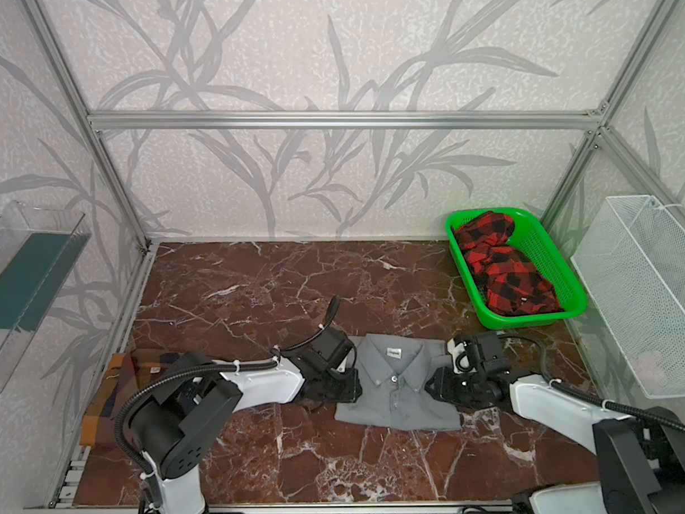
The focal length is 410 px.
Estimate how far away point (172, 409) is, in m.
0.503
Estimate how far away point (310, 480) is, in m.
0.825
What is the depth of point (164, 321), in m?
1.069
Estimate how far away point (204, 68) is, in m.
0.904
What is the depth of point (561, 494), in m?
0.587
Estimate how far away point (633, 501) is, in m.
0.438
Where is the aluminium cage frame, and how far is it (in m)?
(99, 122), 0.962 m
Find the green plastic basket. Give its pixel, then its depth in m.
(529, 237), 1.182 m
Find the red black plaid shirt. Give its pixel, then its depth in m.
(510, 283), 1.067 m
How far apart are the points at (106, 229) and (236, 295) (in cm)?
38.4
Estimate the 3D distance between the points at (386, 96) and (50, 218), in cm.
78.8
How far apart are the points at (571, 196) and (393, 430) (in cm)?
79.8
